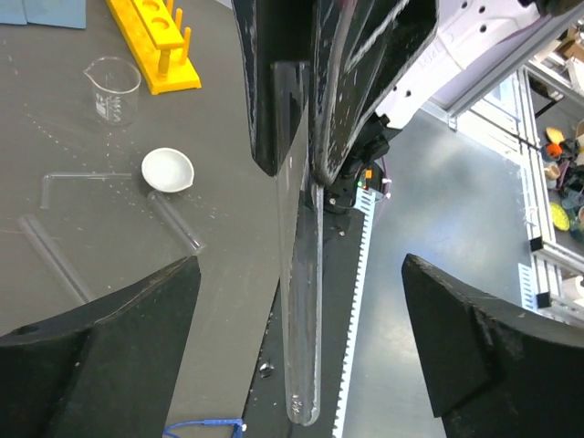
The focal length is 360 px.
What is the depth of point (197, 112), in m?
0.548
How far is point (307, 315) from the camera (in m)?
0.144
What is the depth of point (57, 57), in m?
0.490
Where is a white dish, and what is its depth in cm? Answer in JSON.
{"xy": [167, 169], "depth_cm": 47.2}
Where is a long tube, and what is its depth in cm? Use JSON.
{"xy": [301, 196], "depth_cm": 12.9}
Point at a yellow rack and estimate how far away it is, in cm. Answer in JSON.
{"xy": [159, 47], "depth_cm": 46.0}
